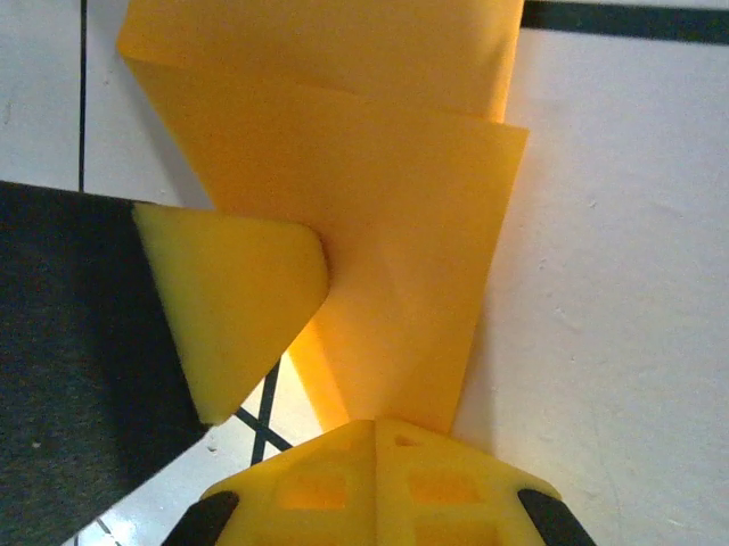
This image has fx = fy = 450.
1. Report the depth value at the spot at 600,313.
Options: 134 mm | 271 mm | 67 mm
67 mm
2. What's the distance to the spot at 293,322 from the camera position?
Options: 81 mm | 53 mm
81 mm
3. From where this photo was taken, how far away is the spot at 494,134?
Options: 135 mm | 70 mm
70 mm
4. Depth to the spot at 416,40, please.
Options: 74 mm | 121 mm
74 mm
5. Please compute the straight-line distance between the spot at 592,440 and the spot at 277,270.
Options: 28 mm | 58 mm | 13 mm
58 mm
